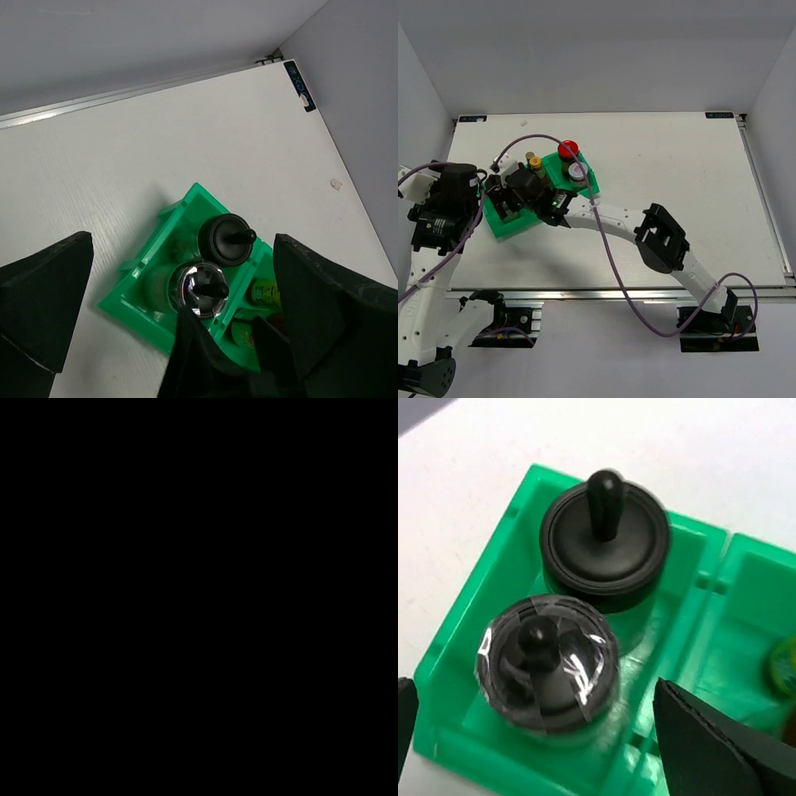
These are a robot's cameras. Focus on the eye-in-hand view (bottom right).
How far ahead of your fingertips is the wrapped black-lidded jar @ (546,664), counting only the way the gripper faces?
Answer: 0.7in
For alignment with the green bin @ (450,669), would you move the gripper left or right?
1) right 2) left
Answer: 2
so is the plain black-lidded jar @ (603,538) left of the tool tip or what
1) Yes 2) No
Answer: 2
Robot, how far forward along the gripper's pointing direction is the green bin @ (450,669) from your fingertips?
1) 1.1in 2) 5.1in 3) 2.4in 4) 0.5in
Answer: 3
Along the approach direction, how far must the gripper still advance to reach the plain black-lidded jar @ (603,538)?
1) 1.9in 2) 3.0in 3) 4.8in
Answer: 2
